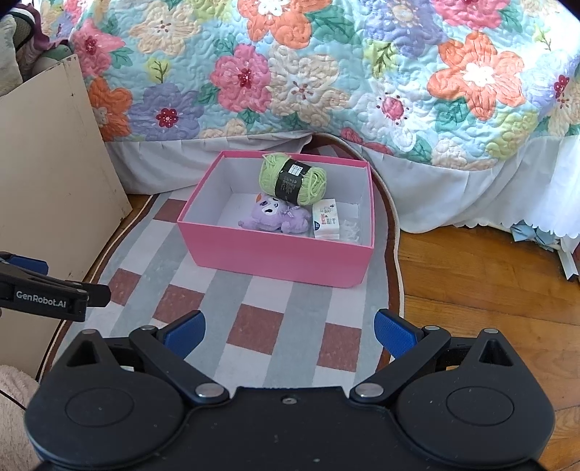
foreground pick, the pink box at (276, 255) vs the purple plush toy at (276, 217)	the pink box
spatial distance the flowered quilt at (326, 73) to the black label at (292, 179)	18.2cm
the checked rug at (203, 301) z-depth	39.6cm
depth at the small white packet at (326, 219)	42.8cm
the wooden floor at (489, 283) distance from viewpoint	41.2cm
